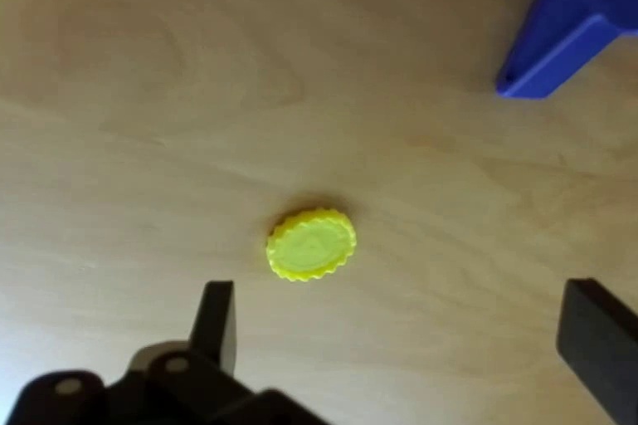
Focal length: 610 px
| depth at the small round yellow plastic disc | 209 millimetres |
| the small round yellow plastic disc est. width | 32 millimetres |
